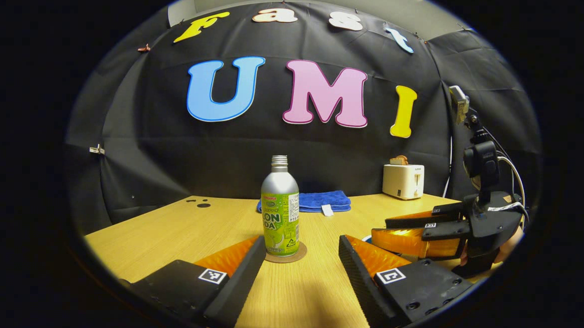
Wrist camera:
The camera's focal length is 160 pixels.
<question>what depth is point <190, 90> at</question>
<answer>50.6 cm.</answer>
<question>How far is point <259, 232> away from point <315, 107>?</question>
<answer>51.0 cm.</answer>
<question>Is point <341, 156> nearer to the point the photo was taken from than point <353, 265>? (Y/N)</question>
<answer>N.</answer>
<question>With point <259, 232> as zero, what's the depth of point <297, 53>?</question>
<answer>20.0 cm.</answer>
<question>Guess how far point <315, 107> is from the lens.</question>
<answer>57.1 cm.</answer>
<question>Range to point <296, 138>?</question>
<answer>58.3 cm.</answer>
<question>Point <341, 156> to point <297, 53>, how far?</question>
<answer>54.1 cm.</answer>
